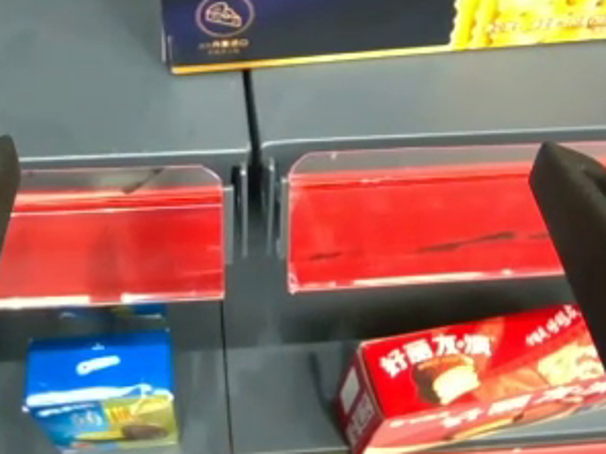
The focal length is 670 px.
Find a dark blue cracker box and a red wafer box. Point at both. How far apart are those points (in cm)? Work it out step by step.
Dark blue cracker box: pixel (101, 399), depth ≈ 43.3 cm
Red wafer box: pixel (443, 385), depth ≈ 44.0 cm
Difference across the image ≈ 22.6 cm
Depth difference = 44.0 - 43.3 = 0.7 cm
Distance = √(difference across the image² + depth difference²) = √(22.6² + 0.7²) = 22.6 cm
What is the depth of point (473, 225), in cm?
19.8
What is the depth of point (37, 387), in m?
0.43
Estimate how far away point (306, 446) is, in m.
0.51
